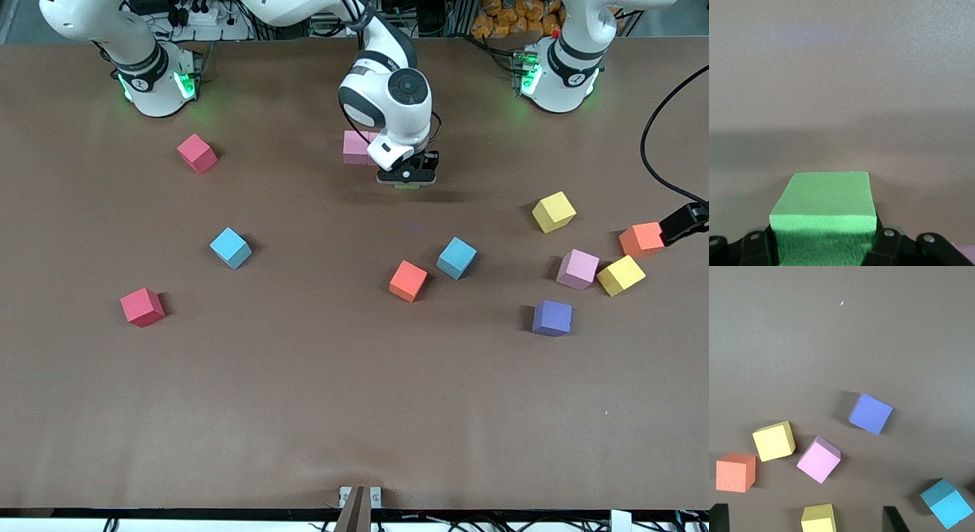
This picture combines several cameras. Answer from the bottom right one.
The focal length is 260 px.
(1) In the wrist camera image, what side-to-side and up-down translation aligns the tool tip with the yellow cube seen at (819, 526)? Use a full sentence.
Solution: Getting the TCP in line with the yellow cube seen at (819, 526) takes 0.4 cm right and 17.8 cm down.
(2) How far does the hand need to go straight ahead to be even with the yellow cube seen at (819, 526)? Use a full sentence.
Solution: The along-axis distance from the fingertips to the yellow cube seen at (819, 526) works out to 33.8 cm.
